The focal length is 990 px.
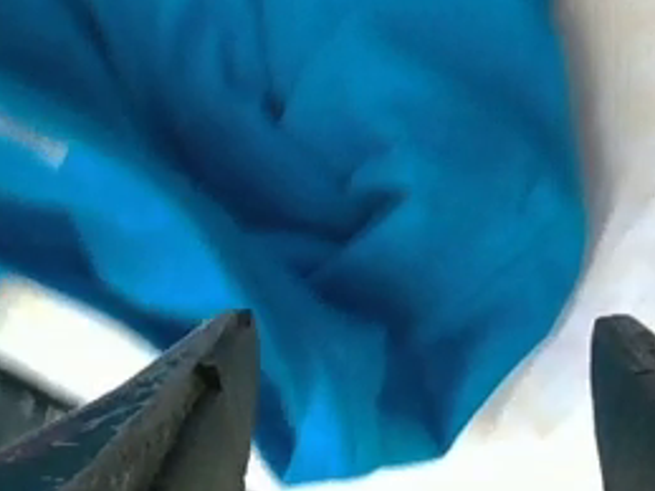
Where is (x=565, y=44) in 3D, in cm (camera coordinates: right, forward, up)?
(7.2, 29.1, 6.1)

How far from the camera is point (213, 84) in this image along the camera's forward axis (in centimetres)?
31.4

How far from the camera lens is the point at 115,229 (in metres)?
0.272

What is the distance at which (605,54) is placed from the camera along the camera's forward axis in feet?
0.934

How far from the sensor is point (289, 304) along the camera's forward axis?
10.19 inches

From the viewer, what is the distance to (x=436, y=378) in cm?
28.8

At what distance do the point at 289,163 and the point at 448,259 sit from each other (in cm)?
6.1

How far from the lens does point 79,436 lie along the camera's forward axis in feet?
0.339

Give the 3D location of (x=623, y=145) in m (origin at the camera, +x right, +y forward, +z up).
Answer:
(0.087, 0.283, 0.029)

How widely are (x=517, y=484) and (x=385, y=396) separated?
58 mm

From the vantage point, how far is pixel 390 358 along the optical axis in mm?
279

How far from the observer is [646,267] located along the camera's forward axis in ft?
0.918

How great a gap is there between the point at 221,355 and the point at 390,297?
0.493 feet

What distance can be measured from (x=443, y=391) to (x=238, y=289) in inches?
2.86

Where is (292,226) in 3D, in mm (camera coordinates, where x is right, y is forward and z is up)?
(-10, 299, 6)

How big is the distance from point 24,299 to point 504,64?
0.228 metres

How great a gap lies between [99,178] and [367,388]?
3.44 inches

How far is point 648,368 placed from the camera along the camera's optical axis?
0.119m
